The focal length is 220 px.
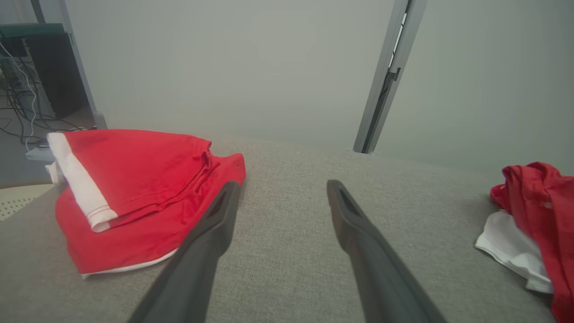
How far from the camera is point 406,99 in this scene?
62.8 cm

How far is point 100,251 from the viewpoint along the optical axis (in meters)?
0.179

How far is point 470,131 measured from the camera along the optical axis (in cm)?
64.0

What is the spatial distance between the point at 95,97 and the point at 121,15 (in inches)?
12.06

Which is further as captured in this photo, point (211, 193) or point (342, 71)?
point (342, 71)

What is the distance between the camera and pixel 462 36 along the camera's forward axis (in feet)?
1.751

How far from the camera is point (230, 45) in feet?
2.010

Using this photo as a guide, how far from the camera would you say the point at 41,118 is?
3.438ft

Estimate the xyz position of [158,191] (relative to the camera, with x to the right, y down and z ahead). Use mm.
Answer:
(-146, 39, 254)

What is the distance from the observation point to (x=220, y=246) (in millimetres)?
79

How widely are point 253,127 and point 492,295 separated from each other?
0.650 meters

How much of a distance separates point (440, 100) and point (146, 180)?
28.26 inches

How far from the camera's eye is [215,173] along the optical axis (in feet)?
0.835

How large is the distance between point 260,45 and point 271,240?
21.55 inches

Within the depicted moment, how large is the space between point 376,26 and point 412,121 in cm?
28.7

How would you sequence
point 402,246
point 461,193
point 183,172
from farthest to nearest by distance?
point 461,193 > point 183,172 > point 402,246

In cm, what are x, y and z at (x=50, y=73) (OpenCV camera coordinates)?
(-125.7, -44.9, 111.4)

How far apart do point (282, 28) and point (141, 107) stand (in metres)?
0.532

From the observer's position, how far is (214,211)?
0.085 meters

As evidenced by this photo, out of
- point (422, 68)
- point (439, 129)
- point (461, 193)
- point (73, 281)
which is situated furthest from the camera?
point (439, 129)

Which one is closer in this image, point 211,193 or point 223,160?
point 211,193

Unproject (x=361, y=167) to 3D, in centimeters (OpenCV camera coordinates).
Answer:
(12.8, 1.7, 37.8)

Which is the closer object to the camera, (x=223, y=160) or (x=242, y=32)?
(x=223, y=160)
